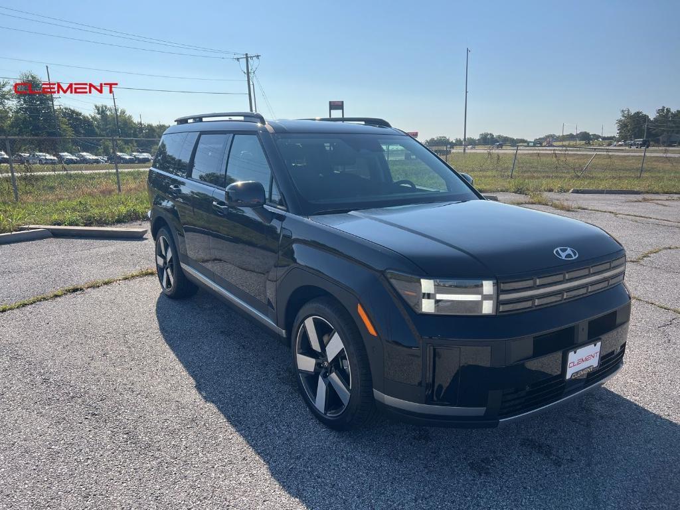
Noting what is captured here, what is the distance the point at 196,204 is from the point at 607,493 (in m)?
3.68

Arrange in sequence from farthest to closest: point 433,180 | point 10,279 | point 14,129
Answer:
1. point 14,129
2. point 10,279
3. point 433,180

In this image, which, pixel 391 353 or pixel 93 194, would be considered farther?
pixel 93 194

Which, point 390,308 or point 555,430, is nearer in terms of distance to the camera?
point 390,308

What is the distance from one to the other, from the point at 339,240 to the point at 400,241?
0.37m

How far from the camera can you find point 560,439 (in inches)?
115

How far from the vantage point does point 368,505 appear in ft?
7.83

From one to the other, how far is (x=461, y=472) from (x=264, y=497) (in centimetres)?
104

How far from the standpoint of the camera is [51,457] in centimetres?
275

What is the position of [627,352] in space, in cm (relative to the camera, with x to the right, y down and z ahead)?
(235, 80, 403)

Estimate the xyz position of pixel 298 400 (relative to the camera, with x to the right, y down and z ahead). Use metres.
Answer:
(-0.29, 1.01, 3.39)

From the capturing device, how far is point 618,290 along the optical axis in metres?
2.90

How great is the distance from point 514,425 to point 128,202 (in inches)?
425

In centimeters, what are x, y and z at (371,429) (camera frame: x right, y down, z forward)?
(20, 108, 304)

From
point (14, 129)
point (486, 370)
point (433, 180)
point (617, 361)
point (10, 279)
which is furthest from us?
point (14, 129)

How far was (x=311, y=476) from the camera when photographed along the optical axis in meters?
2.60

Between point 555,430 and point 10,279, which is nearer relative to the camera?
point 555,430

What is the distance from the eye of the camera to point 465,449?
284cm

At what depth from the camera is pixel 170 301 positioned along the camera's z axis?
545cm

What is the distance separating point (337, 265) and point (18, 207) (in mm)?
11287

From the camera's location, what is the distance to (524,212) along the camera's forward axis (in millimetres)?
3430

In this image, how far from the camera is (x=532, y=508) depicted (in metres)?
2.37

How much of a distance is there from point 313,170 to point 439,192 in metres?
1.05
